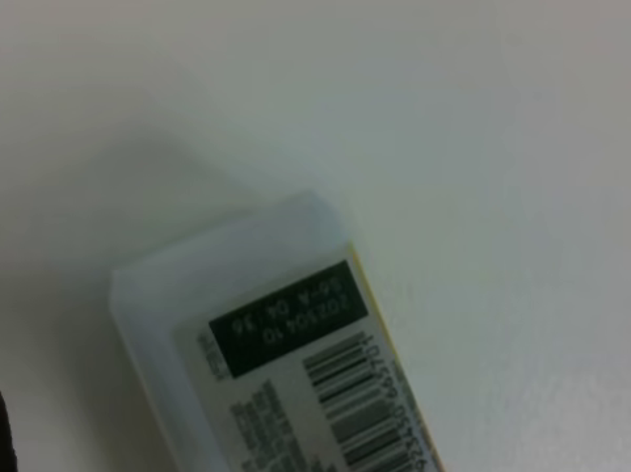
> How far off is the box at (297, 432) from whoever took this picture?
4.9 inches
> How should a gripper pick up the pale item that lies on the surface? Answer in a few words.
Gently, by its opposite sides.
> What is the distance between the camera and the point at (40, 256)?
6.1 inches
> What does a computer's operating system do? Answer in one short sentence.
It manages the computer's hardware and lets other programs run.
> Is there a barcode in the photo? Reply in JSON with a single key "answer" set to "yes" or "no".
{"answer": "yes"}
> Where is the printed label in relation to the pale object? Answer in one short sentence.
The printed label is on the pale object.
